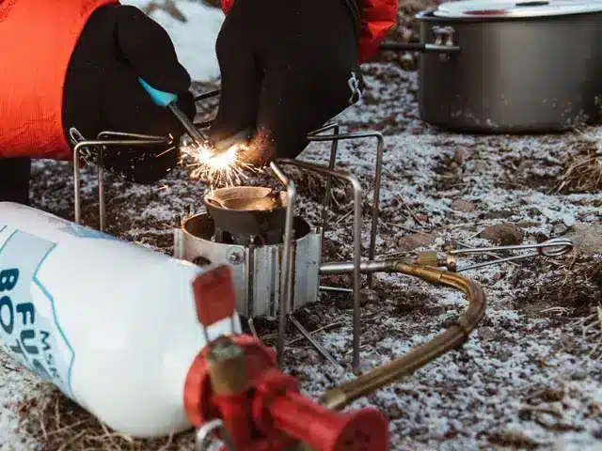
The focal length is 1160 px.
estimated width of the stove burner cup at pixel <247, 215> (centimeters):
3.7
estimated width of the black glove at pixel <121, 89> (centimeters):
9.2
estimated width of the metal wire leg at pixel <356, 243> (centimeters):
3.3
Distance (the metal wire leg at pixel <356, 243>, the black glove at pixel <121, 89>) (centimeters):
17.1
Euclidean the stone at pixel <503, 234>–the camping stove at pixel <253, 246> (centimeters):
22.3
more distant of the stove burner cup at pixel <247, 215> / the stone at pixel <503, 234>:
stone
